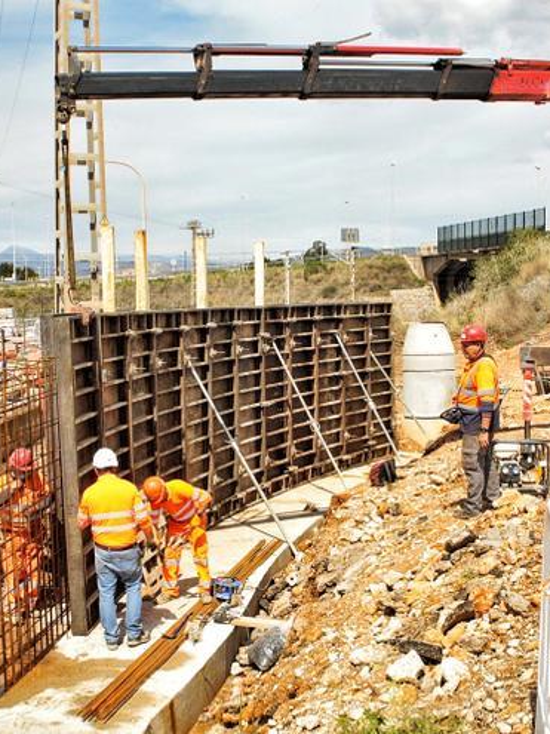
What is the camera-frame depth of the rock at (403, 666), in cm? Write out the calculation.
Edge pixels: (386, 667), (425, 667)
Actual size across the line of sight: about 26.1 cm
Apparent size = 425 - 386 = 39 px
Focal length: about 940 px
Distance = focal length * actual size / apparent size = 940 * 26.1 / 39 = 629.1 cm
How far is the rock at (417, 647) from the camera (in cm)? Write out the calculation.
Edge pixels: (392, 643), (444, 656)
Actual size across the line of sight: about 35.8 cm
Apparent size = sqrt((444 - 392)^2 + (656 - 643)^2) = 54 px
Distance = focal length * actual size / apparent size = 940 * 35.8 / 54 = 623.2 cm
